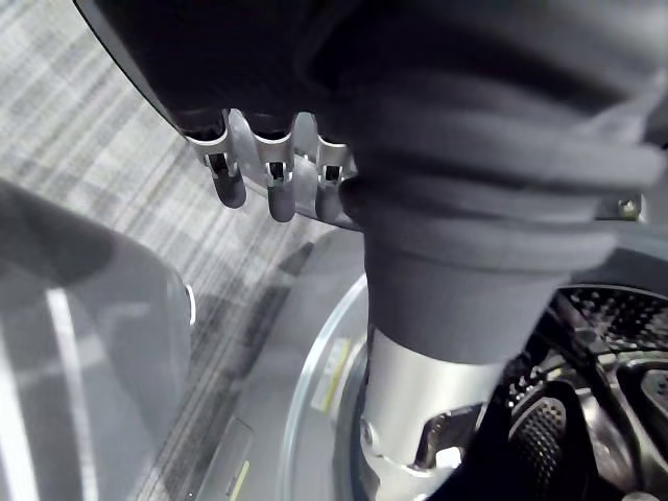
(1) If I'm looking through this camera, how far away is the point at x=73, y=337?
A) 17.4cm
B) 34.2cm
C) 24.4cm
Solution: A) 17.4cm
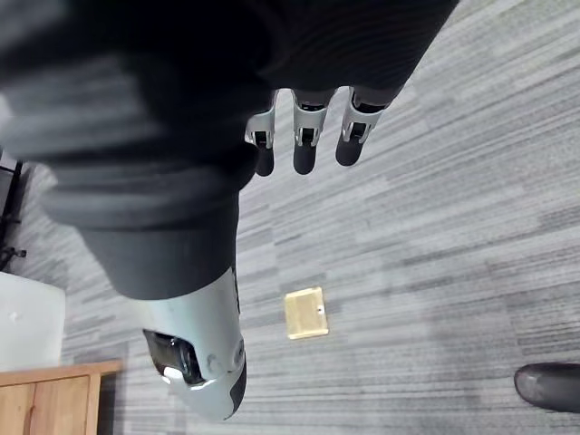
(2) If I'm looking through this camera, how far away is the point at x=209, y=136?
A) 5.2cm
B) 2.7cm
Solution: A) 5.2cm
